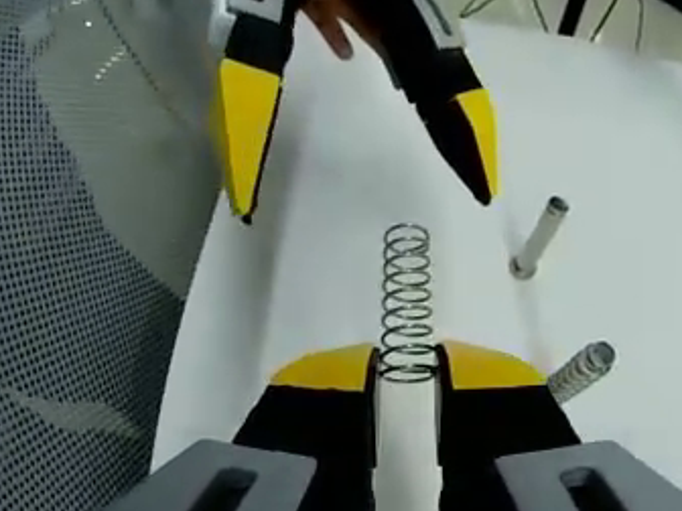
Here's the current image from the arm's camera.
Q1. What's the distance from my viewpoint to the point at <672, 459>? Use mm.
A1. Depth: 163 millimetres.

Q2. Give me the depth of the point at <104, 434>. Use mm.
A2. 189 millimetres.

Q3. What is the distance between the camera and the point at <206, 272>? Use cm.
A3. 23.6 centimetres or so.

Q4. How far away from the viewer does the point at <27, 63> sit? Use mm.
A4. It's 166 millimetres away.

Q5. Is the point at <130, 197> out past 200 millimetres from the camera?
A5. Yes.

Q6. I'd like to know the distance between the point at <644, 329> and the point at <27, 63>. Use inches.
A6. Roughly 15.0 inches.

